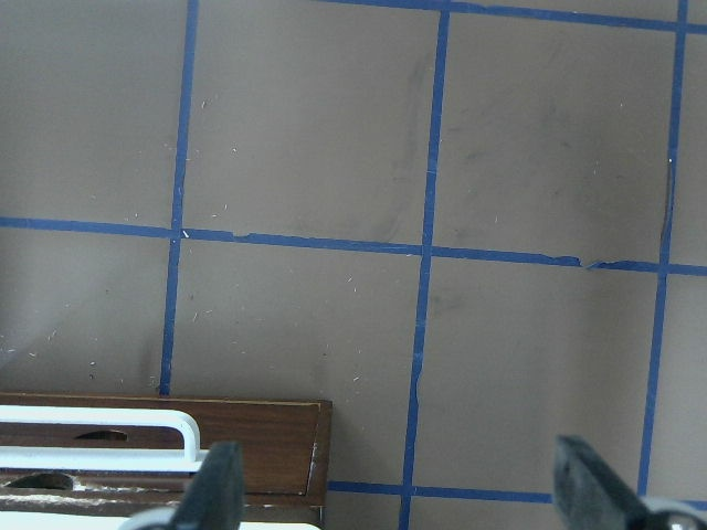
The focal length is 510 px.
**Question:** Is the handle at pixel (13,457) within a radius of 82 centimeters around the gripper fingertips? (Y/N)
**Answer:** Y

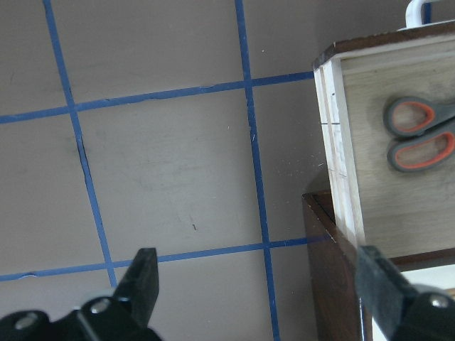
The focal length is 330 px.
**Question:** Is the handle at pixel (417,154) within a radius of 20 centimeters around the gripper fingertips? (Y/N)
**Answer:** N

